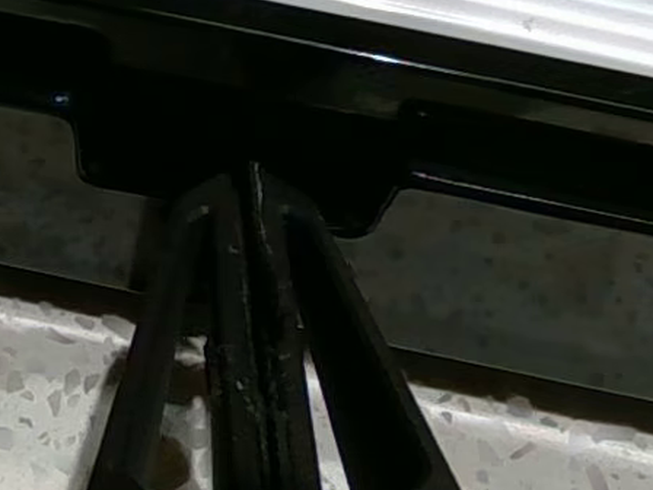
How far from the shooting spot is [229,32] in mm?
118

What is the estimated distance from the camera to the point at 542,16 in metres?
0.132

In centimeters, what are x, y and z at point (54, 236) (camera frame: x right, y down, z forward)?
(-4.4, -0.1, 14.9)

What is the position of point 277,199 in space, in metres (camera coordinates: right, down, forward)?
(-0.007, -0.006, 0.121)

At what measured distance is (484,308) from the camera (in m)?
0.152

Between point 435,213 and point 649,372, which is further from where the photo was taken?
point 649,372

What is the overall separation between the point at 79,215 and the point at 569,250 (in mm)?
71

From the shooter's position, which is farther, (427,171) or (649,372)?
(649,372)

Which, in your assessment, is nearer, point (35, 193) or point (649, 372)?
point (35, 193)

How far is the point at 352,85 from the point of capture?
123 mm

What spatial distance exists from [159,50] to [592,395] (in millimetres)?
103

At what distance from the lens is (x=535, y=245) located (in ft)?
0.451

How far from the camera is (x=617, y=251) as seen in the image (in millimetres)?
137

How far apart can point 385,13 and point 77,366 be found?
79 millimetres

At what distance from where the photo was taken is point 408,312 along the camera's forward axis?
0.509ft

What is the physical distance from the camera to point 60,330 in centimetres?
16.2

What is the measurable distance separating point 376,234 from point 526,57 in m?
0.032

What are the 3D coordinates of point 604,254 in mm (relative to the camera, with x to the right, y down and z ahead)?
(37, 1, 138)

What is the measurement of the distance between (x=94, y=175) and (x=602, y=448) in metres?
0.100

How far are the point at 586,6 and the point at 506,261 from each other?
0.036 m

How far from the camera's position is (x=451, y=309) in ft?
0.503
